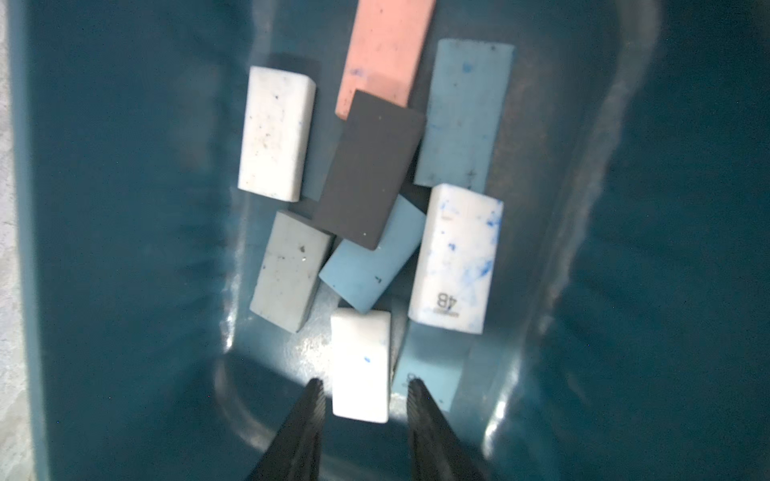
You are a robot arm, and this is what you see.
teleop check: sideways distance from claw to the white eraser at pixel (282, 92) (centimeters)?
left by 3.3
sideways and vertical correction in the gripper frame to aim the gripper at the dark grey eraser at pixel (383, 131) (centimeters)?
right by 0.4 and up by 7.8
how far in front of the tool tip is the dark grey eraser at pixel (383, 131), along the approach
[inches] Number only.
1.2
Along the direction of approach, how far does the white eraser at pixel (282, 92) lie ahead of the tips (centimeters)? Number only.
5.0
